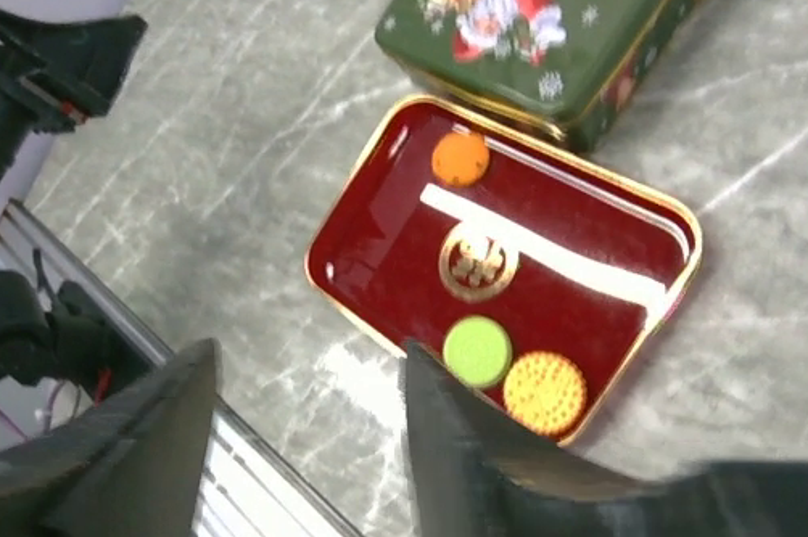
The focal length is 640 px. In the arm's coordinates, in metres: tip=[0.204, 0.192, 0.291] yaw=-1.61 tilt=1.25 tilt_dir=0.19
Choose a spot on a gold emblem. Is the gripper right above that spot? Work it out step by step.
Gold emblem: pixel (475, 264)
Spot straight below the gripper: (583, 425)
Offset right in the image ≈ -0.063 m
Offset up in the image ≈ 0.110 m
Image right, in the arm's axes = (cos(yaw), sin(yaw)) = (cos(-1.61), sin(-1.61)) = (-0.039, -0.999)
Image up, in the arm's axes = (-sin(yaw), cos(yaw)) = (0.999, -0.039)
Move = offset right × image right + offset up × image up = -0.063 × (-0.039, -0.999) + 0.110 × (0.999, -0.039) = (0.112, 0.059) m
New position = tip + move = (0.204, 0.192) + (0.112, 0.059) = (0.316, 0.251) m
Distance to move = √(0.112² + 0.059²) = 0.127 m
Lined up (within 0.02 m)? 0.127 ≥ 0.02, so no
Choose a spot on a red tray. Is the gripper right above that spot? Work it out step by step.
Red tray: pixel (604, 248)
Spot straight below the gripper: (583, 425)
Offset right in the image ≈ 0.020 m
Offset up in the image ≈ 0.106 m
Image right, in the arm's axes = (cos(yaw), sin(yaw)) = (cos(-1.61), sin(-1.61)) = (-0.039, -0.999)
Image up, in the arm's axes = (-sin(yaw), cos(yaw)) = (0.999, -0.039)
Move = offset right × image right + offset up × image up = 0.020 × (-0.039, -0.999) + 0.106 × (0.999, -0.039) = (0.105, -0.024) m
New position = tip + move = (0.204, 0.192) + (0.105, -0.024) = (0.309, 0.168) m
Distance to move = √(0.105² + (-0.024)²) = 0.108 m
Lined up (within 0.02 m)? 0.108 ≥ 0.02, so no
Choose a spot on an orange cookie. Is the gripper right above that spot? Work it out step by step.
Orange cookie: pixel (544, 386)
Spot straight below the gripper: (583, 425)
Offset right in the image ≈ -0.021 m
Offset up in the image ≈ 0.023 m
Image right, in the arm's axes = (cos(yaw), sin(yaw)) = (cos(-1.61), sin(-1.61)) = (-0.039, -0.999)
Image up, in the arm's axes = (-sin(yaw), cos(yaw)) = (0.999, -0.039)
Move = offset right × image right + offset up × image up = -0.021 × (-0.039, -0.999) + 0.023 × (0.999, -0.039) = (0.024, 0.020) m
New position = tip + move = (0.204, 0.192) + (0.024, 0.020) = (0.228, 0.212) m
Distance to move = √(0.024² + 0.020²) = 0.031 m
Lined up (within 0.02 m)? 0.031 ≥ 0.02, so no
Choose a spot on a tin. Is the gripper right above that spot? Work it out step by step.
Tin: pixel (536, 8)
Spot straight below the gripper: (583, 425)
Offset right in the image ≈ 0.010 m, after correcting for the viewing angle (in raw pixels, the point is left of the landing spot)
Offset up in the image ≈ 0.244 m
Image right, in the arm's axes = (cos(yaw), sin(yaw)) = (cos(-1.61), sin(-1.61)) = (-0.039, -0.999)
Image up, in the arm's axes = (-sin(yaw), cos(yaw)) = (0.999, -0.039)
Move = offset right × image right + offset up × image up = 0.010 × (-0.039, -0.999) + 0.244 × (0.999, -0.039) = (0.243, -0.020) m
New position = tip + move = (0.204, 0.192) + (0.243, -0.020) = (0.447, 0.172) m
Distance to move = √(0.243² + (-0.020)²) = 0.244 m
Lined up (within 0.02 m)? 0.244 ≥ 0.02, so no
